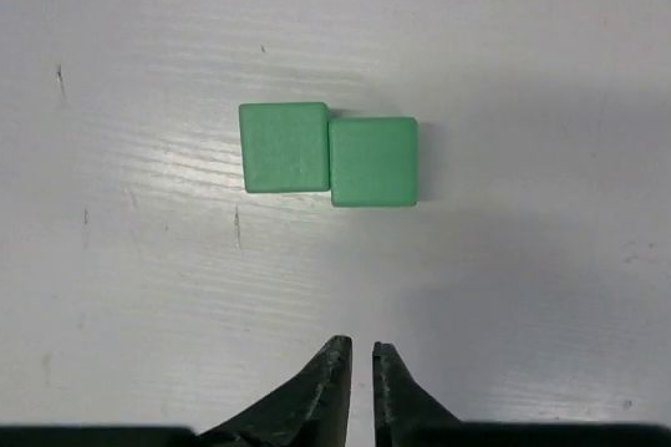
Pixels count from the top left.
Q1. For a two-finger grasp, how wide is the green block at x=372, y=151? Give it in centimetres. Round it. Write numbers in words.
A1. three centimetres

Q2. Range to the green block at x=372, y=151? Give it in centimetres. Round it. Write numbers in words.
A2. sixteen centimetres

